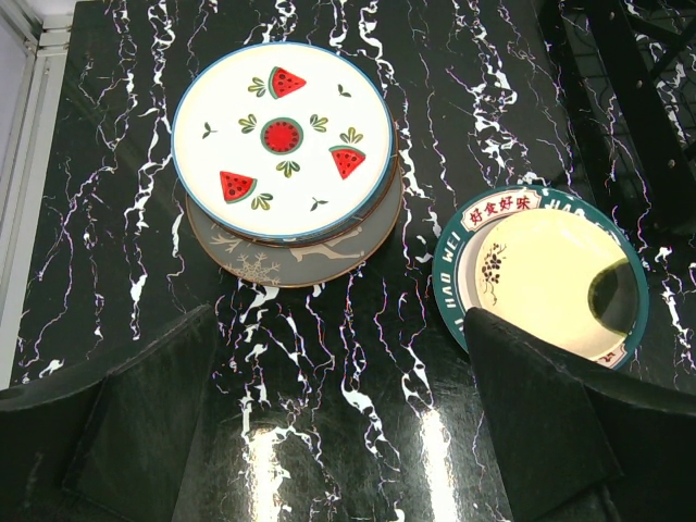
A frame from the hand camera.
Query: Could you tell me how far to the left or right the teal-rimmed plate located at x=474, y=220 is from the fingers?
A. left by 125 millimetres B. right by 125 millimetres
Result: B
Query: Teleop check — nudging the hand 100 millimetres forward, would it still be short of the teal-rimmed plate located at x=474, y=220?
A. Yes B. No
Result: A
